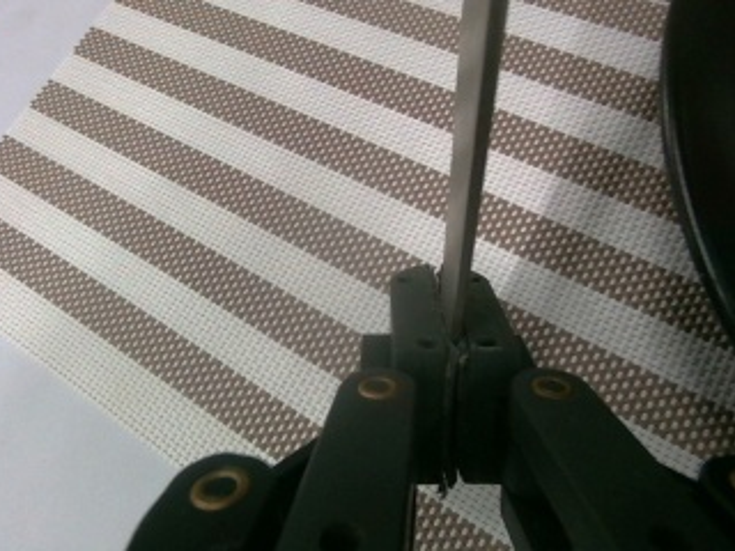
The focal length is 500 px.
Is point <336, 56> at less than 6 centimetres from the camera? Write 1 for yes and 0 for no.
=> 0
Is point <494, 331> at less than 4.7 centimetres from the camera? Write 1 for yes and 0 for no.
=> 0
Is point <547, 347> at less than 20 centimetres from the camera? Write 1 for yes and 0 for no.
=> 1
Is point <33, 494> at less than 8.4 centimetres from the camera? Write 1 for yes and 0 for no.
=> 0
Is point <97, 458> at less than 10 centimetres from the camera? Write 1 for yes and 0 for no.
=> 0
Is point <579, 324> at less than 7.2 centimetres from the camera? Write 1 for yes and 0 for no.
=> 0
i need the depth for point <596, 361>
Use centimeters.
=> approximately 10.5 centimetres
